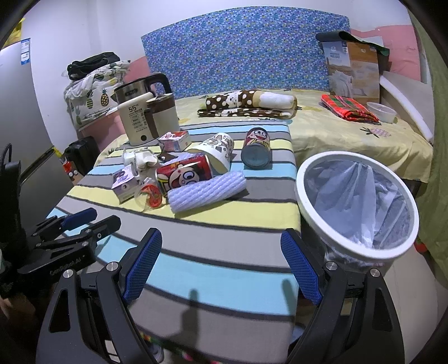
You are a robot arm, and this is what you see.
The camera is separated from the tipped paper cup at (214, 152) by 286mm.
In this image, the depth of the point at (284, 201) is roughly 225mm.
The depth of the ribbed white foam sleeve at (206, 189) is 233mm.
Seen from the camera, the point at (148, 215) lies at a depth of 249mm.
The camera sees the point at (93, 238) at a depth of 128mm.
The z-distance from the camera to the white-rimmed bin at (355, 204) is 285mm.
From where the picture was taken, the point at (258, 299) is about 132mm away.
